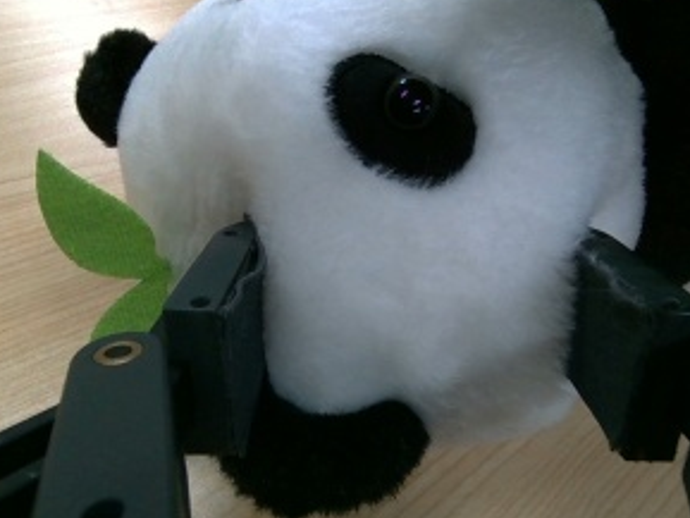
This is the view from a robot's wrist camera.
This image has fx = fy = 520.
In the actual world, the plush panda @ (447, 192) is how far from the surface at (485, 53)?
Around 22 millimeters.
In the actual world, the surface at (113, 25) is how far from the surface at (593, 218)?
Around 233 millimeters.
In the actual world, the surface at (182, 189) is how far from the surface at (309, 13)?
Around 42 millimeters.
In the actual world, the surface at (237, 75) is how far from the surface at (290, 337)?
Around 42 millimeters.
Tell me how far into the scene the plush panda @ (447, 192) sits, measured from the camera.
Around 78 millimeters.
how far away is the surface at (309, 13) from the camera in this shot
Around 79 millimeters.
